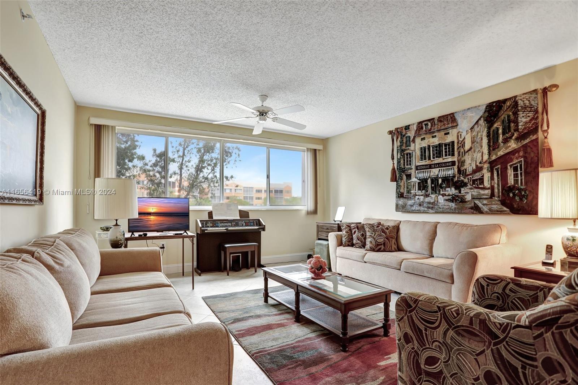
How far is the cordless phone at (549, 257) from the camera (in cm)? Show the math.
Edges: (552, 245), (548, 266)
Physical size parallel to the image plane ≈ 19.7 cm
Apparent size = √((552 − 548)² + (266 − 245)²) = 21 px
Focal length ≈ 310 px
Distance from the camera = focal length × physical size ÷ apparent size = 310 × 19.7 ÷ 21 = 290.8 cm
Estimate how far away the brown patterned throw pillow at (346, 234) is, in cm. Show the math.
Edges: (346, 223), (347, 246)
Physical size parallel to the image plane ≈ 36.1 cm
Apparent size = √((347 − 346)² + (246 − 223)²) = 23 px
Distance from the camera = focal length × physical size ÷ apparent size = 310 × 36.1 ÷ 23 = 486.6 cm
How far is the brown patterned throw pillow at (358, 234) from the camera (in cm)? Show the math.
Edges: (357, 223), (360, 248)
Physical size parallel to the image plane ≈ 38.1 cm
Apparent size = √((360 − 357)² + (248 − 223)²) = 25 px
Distance from the camera = focal length × physical size ÷ apparent size = 310 × 38.1 ÷ 25 = 472.4 cm
